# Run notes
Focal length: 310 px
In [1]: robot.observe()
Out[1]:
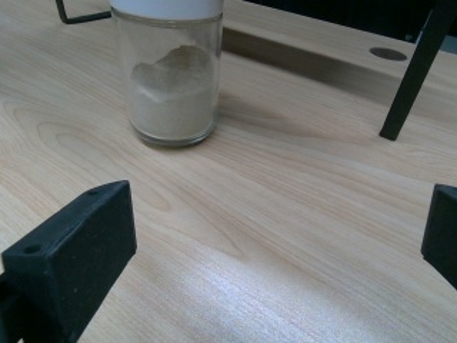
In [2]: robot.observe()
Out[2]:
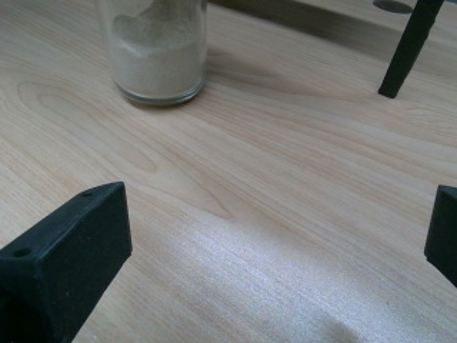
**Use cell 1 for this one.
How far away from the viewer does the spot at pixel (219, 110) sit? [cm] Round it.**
22 centimeters

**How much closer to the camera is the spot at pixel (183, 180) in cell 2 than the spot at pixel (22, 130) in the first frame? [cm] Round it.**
4 centimeters

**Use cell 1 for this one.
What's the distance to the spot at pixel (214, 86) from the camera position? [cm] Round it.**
17 centimeters

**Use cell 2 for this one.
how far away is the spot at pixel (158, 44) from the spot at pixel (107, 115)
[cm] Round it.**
5 centimeters

